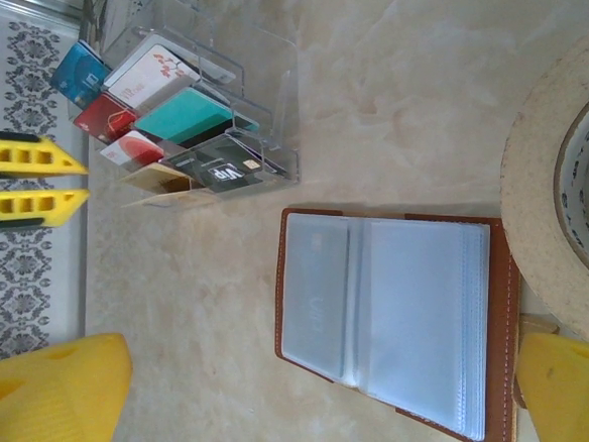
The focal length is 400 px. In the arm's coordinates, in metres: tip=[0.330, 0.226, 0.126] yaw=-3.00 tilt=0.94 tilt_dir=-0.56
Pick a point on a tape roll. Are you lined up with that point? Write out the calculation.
Tape roll: pixel (557, 252)
Going straight down, the gripper lands at: (505, 304)
Error right in the image ≈ 0.029 m
Error up in the image ≈ 0.023 m
Image right, in the arm's axes = (cos(yaw), sin(yaw)) = (cos(-3.00), sin(-3.00)) = (-0.990, -0.141)
Image up, in the arm's axes = (-sin(yaw), cos(yaw)) = (0.141, -0.990)
Move = error right × image right + error up × image up = 0.029 × (-0.990, -0.141) + 0.023 × (0.141, -0.990) = (-0.025, -0.027) m
New position = tip + move = (0.330, 0.226) + (-0.025, -0.027) = (0.305, 0.199) m
Length of the move = √((-0.025)² + (-0.027)²) = 0.037 m
Lined up (within 0.02 m)? 0.037 ≥ 0.02, so no
